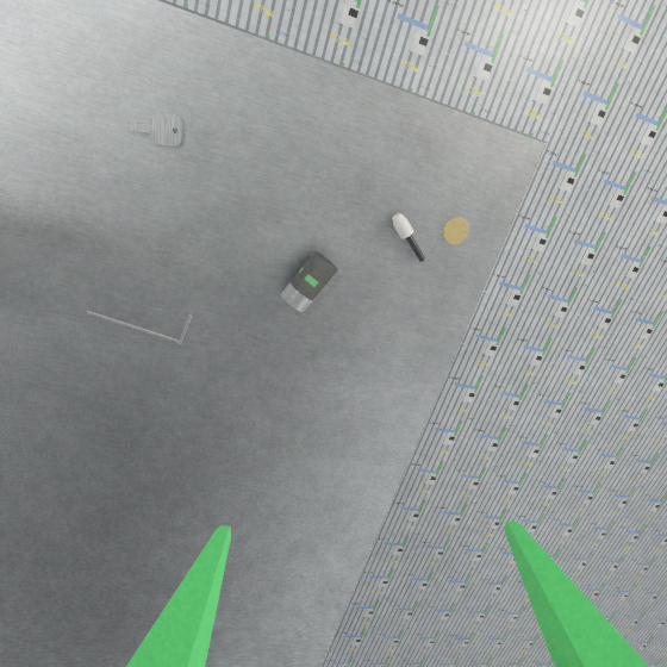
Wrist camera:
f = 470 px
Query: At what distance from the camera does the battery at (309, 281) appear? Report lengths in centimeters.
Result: Approximately 40.9 cm.
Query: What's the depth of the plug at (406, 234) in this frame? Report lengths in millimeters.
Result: I'd say 419 mm.
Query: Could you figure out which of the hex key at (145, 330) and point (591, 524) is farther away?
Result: The more distant is point (591, 524).
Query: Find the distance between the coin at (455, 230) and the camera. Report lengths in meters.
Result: I'd estimate 0.438 m.
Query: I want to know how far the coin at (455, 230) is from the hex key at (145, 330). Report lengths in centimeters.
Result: My estimate is 29.7 cm.
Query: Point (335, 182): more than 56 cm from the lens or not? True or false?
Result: false
